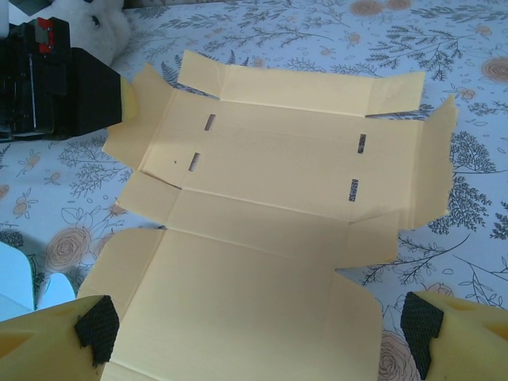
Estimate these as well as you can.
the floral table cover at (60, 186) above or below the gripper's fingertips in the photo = above
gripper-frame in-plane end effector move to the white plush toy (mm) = left: 179 / up: 92
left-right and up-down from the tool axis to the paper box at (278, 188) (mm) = right: 19 / down: 40
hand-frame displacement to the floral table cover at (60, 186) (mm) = left: 192 / down: 53 / forward: 207
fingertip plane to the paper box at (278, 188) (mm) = 173
